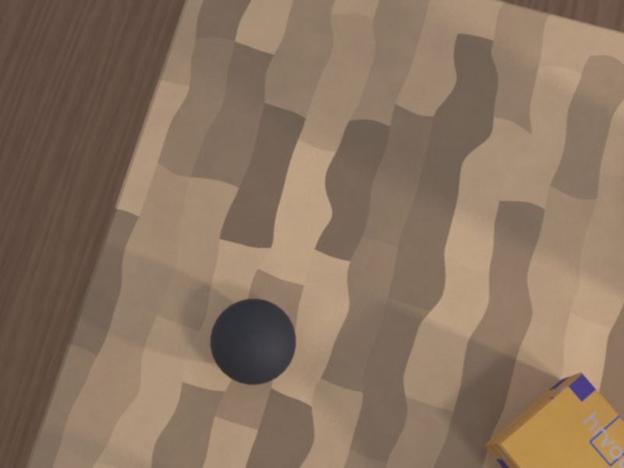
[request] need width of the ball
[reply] 3.8 cm
